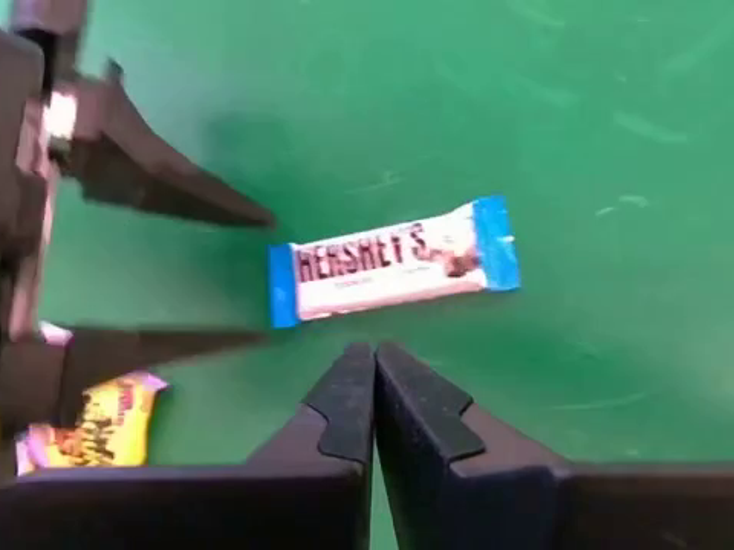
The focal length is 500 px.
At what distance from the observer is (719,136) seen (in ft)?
0.542

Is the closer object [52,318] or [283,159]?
[283,159]

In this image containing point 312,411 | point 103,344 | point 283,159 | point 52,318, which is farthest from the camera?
point 52,318

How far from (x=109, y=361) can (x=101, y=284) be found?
0.113 meters

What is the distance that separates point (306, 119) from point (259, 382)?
0.365 ft

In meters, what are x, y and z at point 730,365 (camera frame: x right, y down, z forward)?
(0.112, 0.028, 0.163)

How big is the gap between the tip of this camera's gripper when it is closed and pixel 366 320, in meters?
0.085

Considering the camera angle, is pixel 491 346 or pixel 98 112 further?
pixel 491 346

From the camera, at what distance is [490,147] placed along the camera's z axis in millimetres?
184

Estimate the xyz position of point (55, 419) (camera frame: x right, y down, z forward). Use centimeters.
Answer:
(-8.1, 3.8, 12.2)

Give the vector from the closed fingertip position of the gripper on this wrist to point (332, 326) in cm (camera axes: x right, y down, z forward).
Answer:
(-1.6, 0.2, 8.9)

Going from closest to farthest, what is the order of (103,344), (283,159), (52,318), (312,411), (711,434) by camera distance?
(312,411) < (103,344) < (711,434) < (283,159) < (52,318)

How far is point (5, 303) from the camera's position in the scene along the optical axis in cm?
12.6

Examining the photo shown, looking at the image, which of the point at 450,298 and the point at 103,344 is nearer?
the point at 103,344

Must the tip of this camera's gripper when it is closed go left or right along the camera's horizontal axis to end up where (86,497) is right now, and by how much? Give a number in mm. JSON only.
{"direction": "left", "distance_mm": 21}

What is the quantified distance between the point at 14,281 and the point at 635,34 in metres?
0.208

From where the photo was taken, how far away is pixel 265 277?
0.680 feet

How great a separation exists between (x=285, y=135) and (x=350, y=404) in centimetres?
15.8

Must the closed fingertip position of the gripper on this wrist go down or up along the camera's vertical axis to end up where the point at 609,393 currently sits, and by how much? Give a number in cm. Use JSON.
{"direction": "down", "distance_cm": 2.1}

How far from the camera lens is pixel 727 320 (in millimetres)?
163

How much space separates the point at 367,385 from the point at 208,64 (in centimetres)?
19.1

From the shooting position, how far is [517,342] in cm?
18.0

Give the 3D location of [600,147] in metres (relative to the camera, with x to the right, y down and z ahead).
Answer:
(0.078, -0.043, 0.174)

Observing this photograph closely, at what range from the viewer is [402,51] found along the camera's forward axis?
19.3 centimetres

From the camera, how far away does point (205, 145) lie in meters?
0.217

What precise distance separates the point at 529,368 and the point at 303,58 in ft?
0.494

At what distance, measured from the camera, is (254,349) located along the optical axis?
0.682 ft
